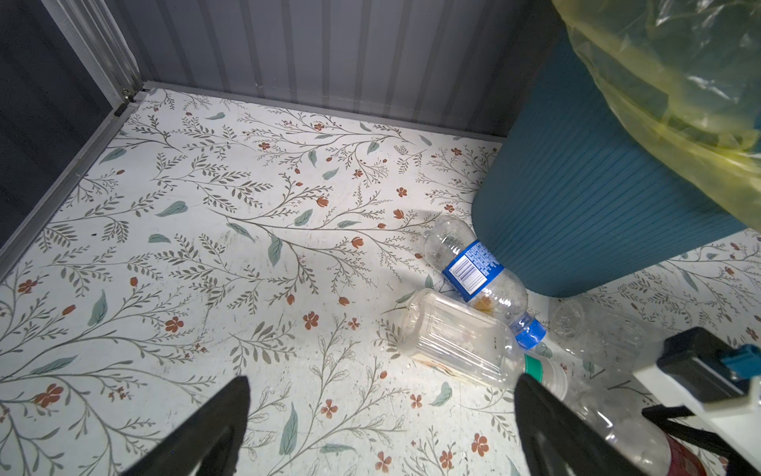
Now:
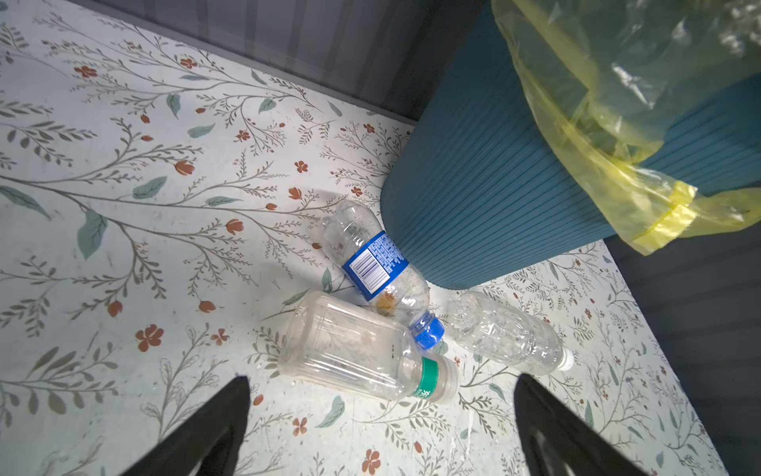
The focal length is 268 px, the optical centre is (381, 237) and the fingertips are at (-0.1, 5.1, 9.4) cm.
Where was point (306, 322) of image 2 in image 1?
[418, 315]
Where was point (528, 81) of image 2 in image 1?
[611, 94]
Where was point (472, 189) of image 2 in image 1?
[565, 193]
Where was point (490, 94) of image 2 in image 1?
[577, 107]
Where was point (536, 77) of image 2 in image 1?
[619, 89]
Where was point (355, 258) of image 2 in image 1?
[453, 264]
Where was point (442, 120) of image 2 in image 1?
[530, 134]
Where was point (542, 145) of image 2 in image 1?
[635, 145]
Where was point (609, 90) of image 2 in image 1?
[688, 94]
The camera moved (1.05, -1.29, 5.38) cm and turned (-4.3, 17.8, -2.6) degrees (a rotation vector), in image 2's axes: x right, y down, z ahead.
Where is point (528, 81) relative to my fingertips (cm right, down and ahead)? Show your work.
In image 1: (611, 94)
Lens distortion: small
Corrected for the turn = (611, 94) rotated by (4.3, -17.8, 2.6) degrees = (505, 104)
Disparity in x = 505 - 528 = -23 px
Pixels from centre = 505 - 381 = 124 px
Depth = (focal length * move right - pixels from centre * move ahead) / disparity = (268 * 1.05 - 124 * 5.38) / (-23) = (281.4 - 667.12) / (-23) = -385.72 / (-23) = 16.8 cm
Right of the camera ~ 9.3 cm
Down from the camera ~ -9.2 cm
Offset = (right, down, depth) - fingertips = (9.3, -9.2, 16.8) - (-0.1, 5.1, 9.4) = (9.4, -14.3, 7.4) cm
Between the fingers? no
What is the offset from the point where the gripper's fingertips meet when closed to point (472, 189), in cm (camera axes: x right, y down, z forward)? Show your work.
In image 1: (565, 193)
Lens distortion: small
Corrected for the turn = (565, 193) rotated by (4.3, -17.8, 2.6) degrees = (465, 185)
Disparity in x = 465 - 472 = -7 px, too small to triangulate
Depth by eye ~ 22.7 cm
Right of the camera ~ 7.8 cm
Down from the camera ~ -3.9 cm
Offset = (right, down, depth) - fingertips = (7.8, -3.9, 22.7) - (-0.1, 5.1, 9.4) = (7.9, -9.0, 13.3) cm
Between the fingers? no
